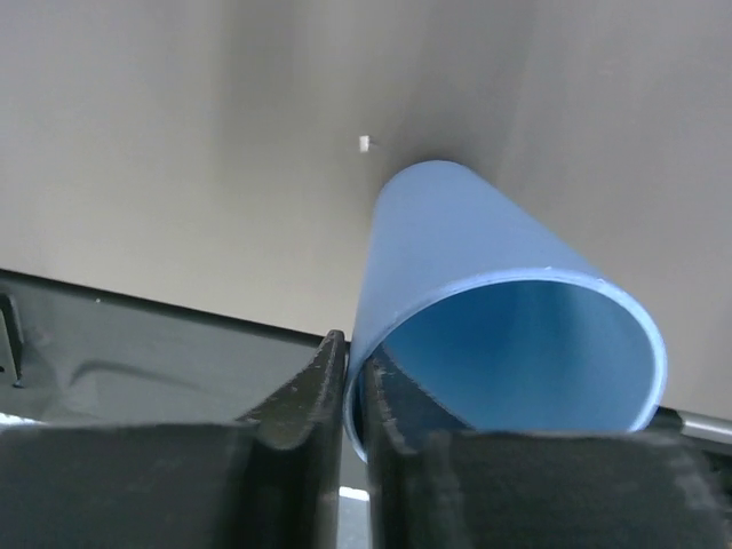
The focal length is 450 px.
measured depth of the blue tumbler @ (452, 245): 11.6 centimetres
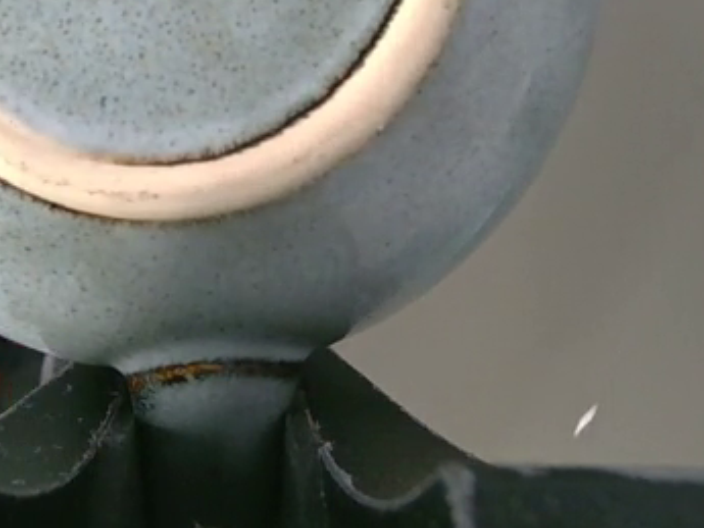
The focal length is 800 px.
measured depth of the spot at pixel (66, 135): 7.8 centimetres
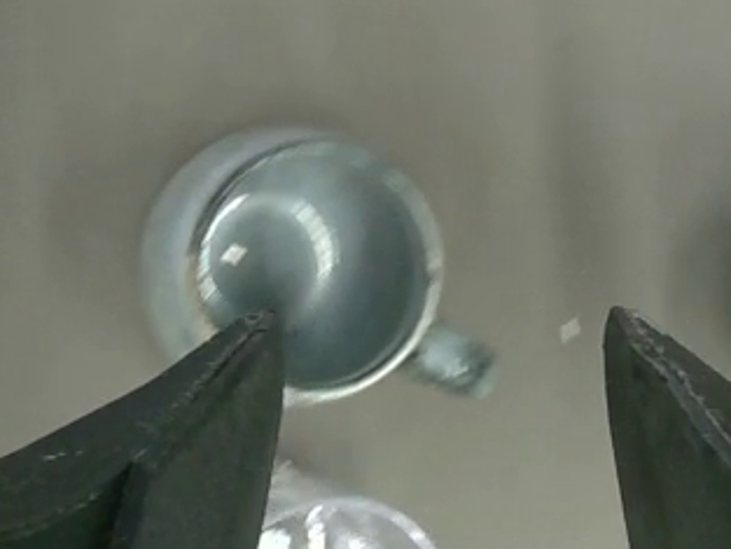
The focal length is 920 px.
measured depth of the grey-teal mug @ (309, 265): 37.4 centimetres
